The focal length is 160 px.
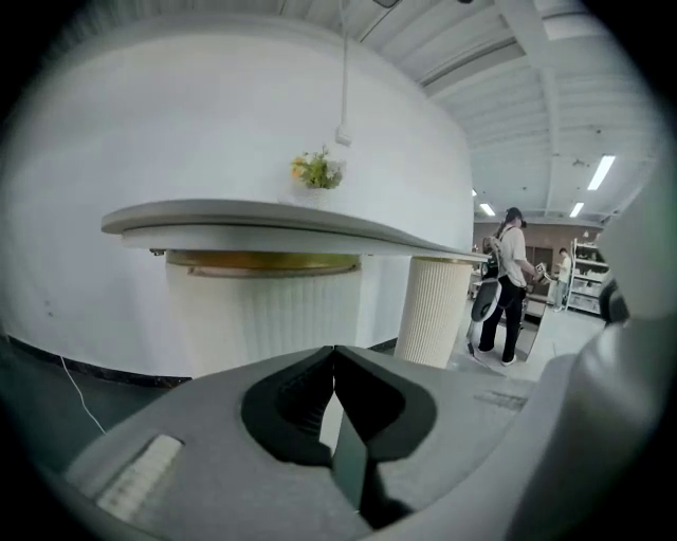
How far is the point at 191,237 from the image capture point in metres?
0.083

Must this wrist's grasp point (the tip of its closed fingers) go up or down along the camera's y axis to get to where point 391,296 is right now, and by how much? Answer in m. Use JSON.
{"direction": "down", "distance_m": 0.141}

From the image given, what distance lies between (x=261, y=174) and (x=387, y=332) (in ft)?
4.100

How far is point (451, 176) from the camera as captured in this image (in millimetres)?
1322

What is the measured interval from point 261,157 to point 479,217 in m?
7.735

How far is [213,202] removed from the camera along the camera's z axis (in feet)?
0.228

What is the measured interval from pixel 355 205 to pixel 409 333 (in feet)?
2.329

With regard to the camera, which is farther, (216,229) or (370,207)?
(370,207)

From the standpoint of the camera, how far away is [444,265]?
1.924 ft

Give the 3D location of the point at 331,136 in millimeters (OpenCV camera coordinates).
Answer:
(-26, -702, 704)

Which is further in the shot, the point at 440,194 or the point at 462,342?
the point at 462,342

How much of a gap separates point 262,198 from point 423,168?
1.235m

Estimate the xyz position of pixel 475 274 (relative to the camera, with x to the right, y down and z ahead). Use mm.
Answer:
(3437, 133, 3225)

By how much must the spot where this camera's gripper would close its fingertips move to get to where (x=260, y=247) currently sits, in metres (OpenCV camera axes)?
(-0.060, -0.068, -0.006)

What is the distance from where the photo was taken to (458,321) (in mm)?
637

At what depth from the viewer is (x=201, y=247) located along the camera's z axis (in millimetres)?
88

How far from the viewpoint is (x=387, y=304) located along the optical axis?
3.530ft

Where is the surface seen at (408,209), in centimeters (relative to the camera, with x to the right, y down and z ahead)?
(50.7, -41.6, 102.7)

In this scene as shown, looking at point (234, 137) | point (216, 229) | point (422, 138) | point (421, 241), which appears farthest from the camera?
point (422, 138)

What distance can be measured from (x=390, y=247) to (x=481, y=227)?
7891 millimetres

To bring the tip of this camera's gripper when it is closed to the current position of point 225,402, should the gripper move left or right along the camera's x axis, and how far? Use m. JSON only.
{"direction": "left", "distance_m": 0.056}

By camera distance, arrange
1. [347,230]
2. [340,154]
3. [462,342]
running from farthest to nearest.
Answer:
[462,342] → [340,154] → [347,230]

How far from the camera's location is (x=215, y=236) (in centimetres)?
8.8

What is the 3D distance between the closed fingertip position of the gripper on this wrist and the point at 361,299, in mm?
869

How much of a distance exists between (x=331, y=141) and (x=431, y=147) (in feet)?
3.501

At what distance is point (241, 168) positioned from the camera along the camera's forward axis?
549mm

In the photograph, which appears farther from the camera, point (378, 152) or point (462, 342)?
point (462, 342)
